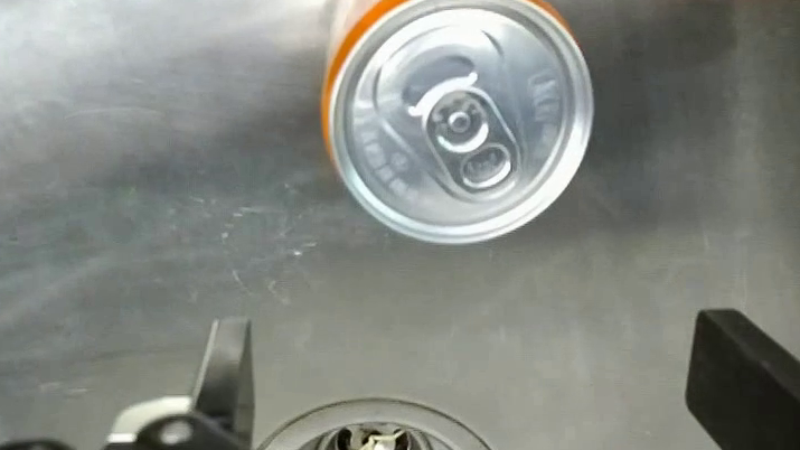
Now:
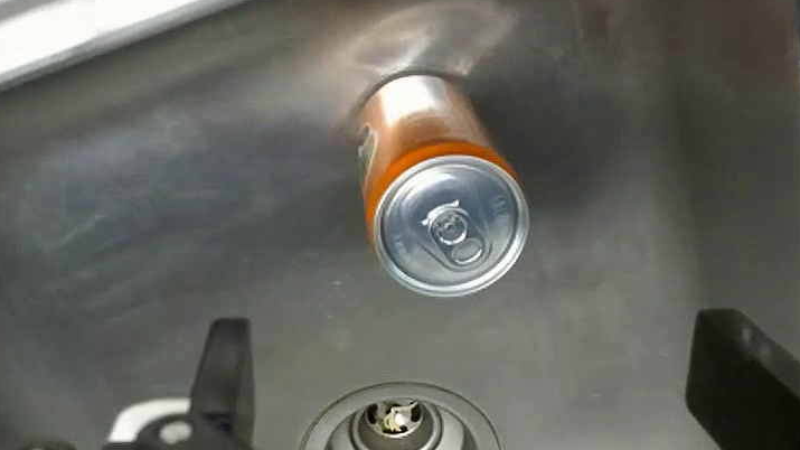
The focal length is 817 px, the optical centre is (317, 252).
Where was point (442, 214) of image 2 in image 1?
[447, 96]
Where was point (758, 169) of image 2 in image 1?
out of view
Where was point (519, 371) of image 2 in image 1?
[543, 391]
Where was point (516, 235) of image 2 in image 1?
[568, 143]
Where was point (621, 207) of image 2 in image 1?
[701, 163]
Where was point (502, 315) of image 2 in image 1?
[525, 311]
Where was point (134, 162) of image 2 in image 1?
[15, 60]
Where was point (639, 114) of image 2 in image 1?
[740, 19]
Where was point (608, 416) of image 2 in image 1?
out of view
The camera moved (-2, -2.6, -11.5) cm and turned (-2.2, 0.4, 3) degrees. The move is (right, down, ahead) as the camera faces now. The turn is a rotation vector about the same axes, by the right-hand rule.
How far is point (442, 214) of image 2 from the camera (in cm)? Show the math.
Match in image 1: (447, 96)
Lens distortion: small
With the camera's turn undone = (447, 96) rotated by (2.2, -0.4, -3) degrees = (433, 57)
Disparity in y = 57 - 214 = -157 px
Pixels from centre = 57 - 252 = -195 px
Depth = (focal length * move down - pixels from centre * move ahead) / disparity = (817 * (-2.6) - (-195) * (-11.5)) / (-157) = (-2124.2 - 2242.5) / (-157) = -4366.7 / (-157) = 27.8 cm
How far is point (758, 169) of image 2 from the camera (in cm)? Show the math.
Match in image 1: out of view, so can't triangulate
Depth by eye ≈ 29.1 cm
